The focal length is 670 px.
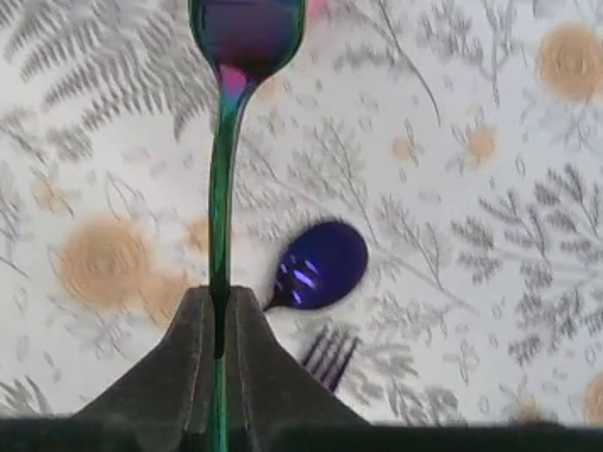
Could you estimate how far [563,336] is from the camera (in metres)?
0.364

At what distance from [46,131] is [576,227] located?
0.909 ft

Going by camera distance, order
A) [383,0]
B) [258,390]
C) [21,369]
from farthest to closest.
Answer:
[383,0]
[21,369]
[258,390]

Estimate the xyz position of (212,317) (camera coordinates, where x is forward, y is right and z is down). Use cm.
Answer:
(12.0, -1.6, 1.7)

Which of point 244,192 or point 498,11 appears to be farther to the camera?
point 498,11

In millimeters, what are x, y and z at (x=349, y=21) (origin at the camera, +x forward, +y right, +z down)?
(342, 24, -104)

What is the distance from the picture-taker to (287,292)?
1.070ft

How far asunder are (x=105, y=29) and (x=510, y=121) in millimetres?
212

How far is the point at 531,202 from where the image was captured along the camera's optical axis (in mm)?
360

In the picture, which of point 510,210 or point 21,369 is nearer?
point 21,369

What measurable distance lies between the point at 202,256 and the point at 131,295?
40 mm

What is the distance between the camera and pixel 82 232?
0.320m

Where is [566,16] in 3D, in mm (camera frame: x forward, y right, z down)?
(362, 138, -110)

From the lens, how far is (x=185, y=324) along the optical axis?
0.116 m

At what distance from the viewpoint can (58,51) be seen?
0.317m

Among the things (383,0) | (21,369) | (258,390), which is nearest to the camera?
(258,390)

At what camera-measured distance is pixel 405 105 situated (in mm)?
348

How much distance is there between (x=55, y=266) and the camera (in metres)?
0.318

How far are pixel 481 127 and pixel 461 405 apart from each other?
144mm

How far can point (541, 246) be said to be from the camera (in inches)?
14.22

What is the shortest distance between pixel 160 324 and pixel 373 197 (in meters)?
0.126

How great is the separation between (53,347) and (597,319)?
281mm

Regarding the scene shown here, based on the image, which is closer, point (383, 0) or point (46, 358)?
point (46, 358)
